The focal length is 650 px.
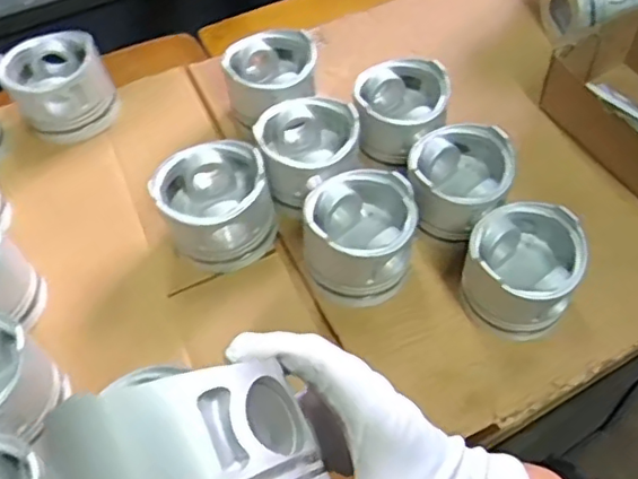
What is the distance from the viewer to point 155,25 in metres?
1.438

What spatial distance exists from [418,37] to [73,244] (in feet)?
1.604

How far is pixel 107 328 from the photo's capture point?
0.642m

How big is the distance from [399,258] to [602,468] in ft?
3.756

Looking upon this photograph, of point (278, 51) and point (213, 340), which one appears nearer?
point (213, 340)

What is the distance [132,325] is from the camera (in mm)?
641

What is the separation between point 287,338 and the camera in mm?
319

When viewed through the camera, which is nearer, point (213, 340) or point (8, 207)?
point (213, 340)

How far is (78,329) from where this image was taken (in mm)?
644

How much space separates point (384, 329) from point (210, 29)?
1.713ft

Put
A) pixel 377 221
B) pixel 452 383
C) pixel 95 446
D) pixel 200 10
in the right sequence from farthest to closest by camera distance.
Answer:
pixel 200 10, pixel 377 221, pixel 452 383, pixel 95 446

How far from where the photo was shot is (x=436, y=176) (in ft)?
2.204

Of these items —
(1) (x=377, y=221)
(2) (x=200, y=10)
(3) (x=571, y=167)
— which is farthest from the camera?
(2) (x=200, y=10)

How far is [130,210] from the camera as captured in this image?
2.380 feet

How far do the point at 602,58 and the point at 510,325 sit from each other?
388 millimetres

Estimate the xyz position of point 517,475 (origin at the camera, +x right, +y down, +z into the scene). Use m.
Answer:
(0.106, 0.125, 0.342)

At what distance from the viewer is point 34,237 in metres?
0.724

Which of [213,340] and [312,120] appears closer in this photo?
[213,340]

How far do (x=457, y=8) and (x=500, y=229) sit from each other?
1.358ft

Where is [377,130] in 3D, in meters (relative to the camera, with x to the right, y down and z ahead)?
(0.063, -0.115, 0.681)

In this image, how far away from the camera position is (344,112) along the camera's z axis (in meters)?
0.666

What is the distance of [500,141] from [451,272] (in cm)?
14.0

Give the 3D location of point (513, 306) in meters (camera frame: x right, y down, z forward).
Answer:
(0.175, 0.061, 0.573)
